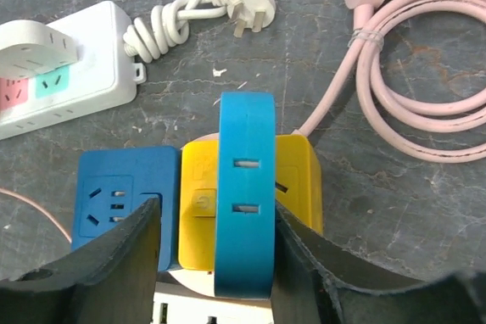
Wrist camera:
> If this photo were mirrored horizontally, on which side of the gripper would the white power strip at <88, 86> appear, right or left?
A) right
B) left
A
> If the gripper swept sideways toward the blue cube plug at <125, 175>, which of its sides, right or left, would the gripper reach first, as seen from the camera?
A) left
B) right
B
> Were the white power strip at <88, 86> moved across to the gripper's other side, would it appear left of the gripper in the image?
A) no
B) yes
A
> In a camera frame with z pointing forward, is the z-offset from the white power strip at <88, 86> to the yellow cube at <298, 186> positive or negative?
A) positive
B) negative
B
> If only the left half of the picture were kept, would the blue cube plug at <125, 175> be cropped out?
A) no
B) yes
A
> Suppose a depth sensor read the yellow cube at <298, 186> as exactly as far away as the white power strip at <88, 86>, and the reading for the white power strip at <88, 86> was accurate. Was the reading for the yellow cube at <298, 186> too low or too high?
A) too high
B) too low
A
